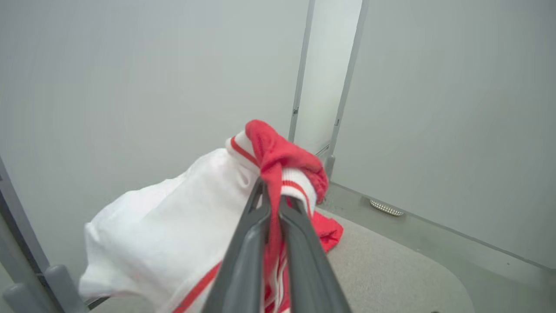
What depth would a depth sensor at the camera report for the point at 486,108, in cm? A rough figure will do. 58cm
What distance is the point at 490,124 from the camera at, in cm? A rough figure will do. 58cm
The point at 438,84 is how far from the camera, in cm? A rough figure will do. 62cm
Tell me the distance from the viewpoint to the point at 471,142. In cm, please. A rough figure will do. 62cm
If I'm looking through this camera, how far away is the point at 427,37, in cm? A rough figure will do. 60cm
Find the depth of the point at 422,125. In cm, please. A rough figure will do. 67cm
